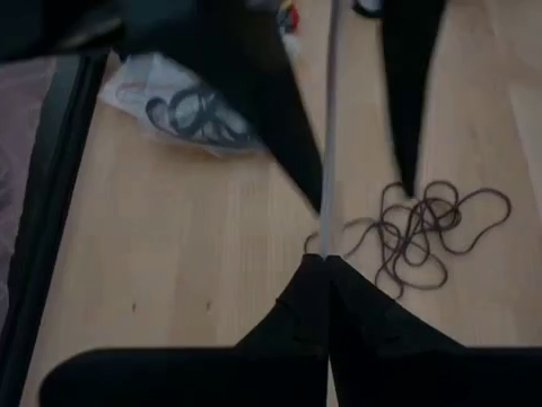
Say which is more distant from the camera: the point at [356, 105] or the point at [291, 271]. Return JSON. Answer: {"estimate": "point at [356, 105]"}
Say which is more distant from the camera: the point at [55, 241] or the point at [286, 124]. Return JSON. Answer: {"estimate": "point at [55, 241]"}
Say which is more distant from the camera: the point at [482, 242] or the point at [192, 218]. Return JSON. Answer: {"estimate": "point at [192, 218]"}
